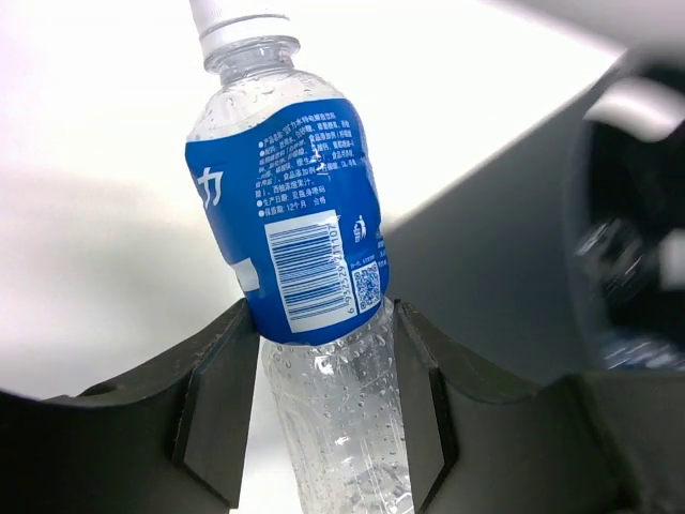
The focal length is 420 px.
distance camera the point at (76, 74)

0.308 m

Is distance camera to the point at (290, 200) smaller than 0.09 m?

no

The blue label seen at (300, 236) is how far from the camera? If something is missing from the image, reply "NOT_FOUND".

0.120 m

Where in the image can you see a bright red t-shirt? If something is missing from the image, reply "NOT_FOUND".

NOT_FOUND

